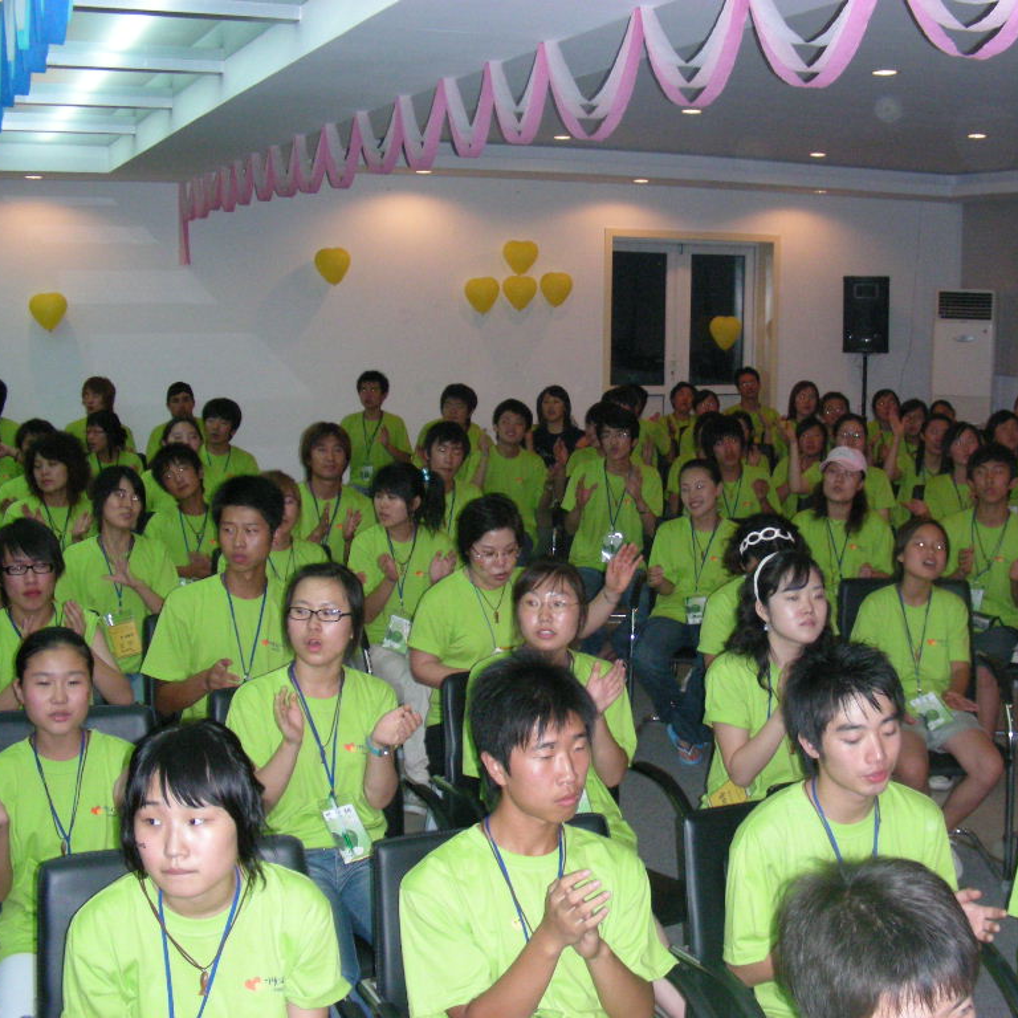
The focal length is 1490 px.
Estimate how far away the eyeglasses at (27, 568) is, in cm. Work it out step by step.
Opposite edges: (2, 570), (51, 567)
Real span ≈ 12.7 cm
Span in pixels = √((51 - 2)² + (570 - 567)²) = 49 px
Distance = focal length × real span / span in pixels = 1490 × 12.7 / 49 = 386.2 cm
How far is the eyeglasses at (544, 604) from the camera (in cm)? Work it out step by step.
Opposite edges: (517, 605), (581, 606)
Real span ≈ 15.6 cm
Span in pixels = √((581 - 517)² + (606 - 605)²) = 64 px
Distance = focal length × real span / span in pixels = 1490 × 15.6 / 64 = 363.2 cm
